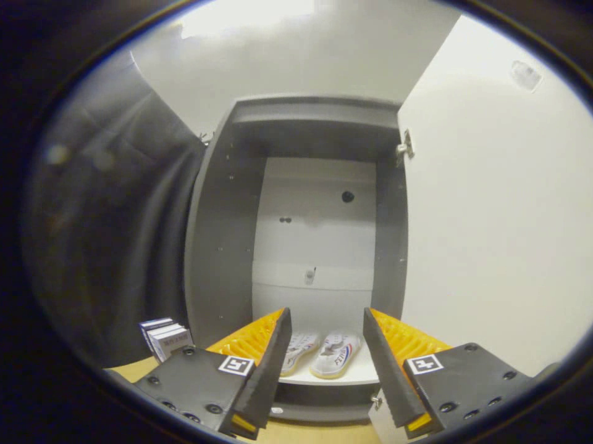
1. What is the true 3D distance from the shoe cabinet located at (223,234) to the hinge located at (404,148)? I need it in meters.
0.381 meters
2. What is the true 3D distance from the point at (341,306) to the point at (370,118)? I need it in meters.
0.511 meters
3. What is the true 3D distance from the point at (296,96) to the point at (285,196)? I need it in meters.
0.321 meters
4. What is the true 3D distance from the point at (167,276) to the point at (268,201)? I need it in meters.
0.629 meters
